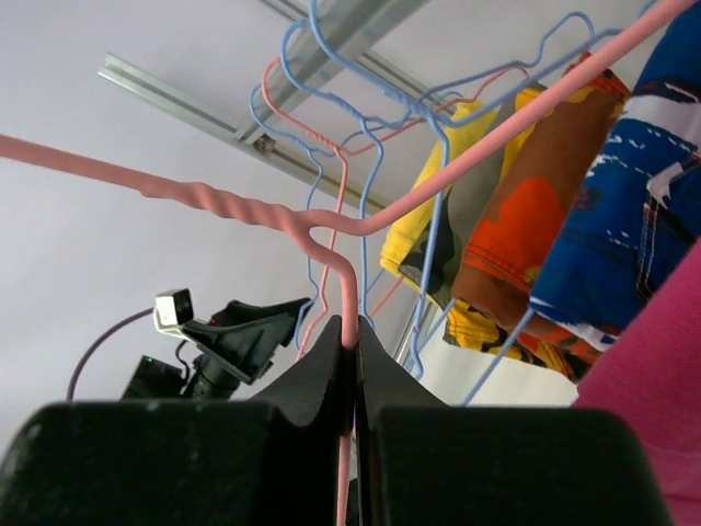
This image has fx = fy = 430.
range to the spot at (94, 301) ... 75.1 centimetres
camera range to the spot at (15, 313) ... 71.0 centimetres
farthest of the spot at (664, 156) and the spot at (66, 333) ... the spot at (66, 333)
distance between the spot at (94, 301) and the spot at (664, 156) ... 82.8 centimetres
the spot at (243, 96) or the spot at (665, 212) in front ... the spot at (665, 212)
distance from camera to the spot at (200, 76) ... 77.2 centimetres
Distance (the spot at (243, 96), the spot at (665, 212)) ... 71.7 centimetres
